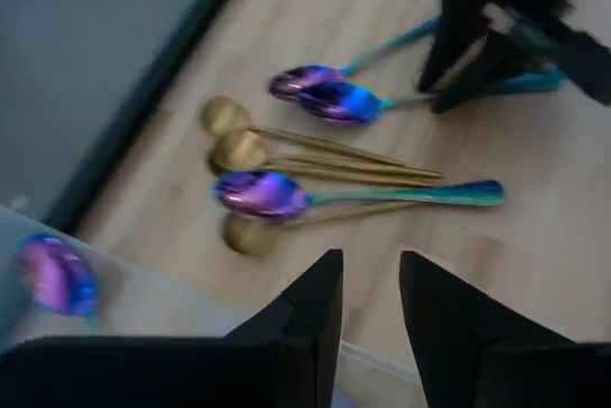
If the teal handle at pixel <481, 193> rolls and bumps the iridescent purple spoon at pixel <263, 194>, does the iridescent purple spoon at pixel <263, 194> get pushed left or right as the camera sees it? left
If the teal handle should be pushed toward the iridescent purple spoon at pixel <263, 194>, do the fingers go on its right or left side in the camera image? right
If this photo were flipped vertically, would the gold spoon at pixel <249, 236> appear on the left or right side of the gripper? left
